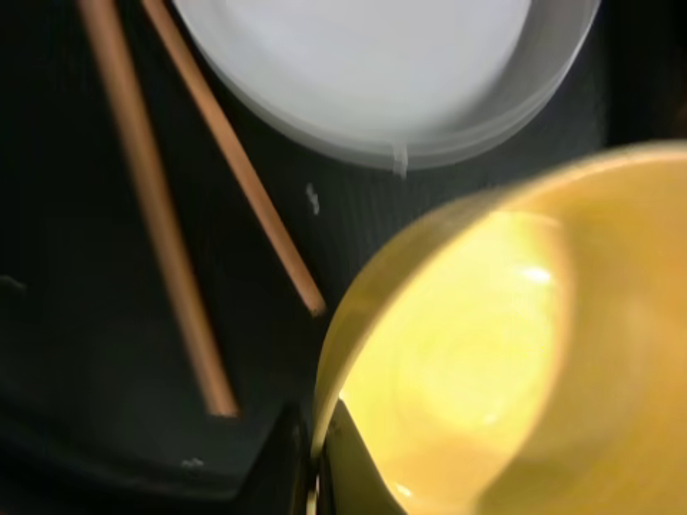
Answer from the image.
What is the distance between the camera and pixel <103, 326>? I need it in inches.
6.6 inches
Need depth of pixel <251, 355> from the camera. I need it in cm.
18.0 centimeters
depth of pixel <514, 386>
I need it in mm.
141 millimeters
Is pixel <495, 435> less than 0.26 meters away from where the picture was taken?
yes
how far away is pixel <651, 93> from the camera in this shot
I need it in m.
0.213 meters
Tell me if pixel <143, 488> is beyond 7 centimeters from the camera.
yes
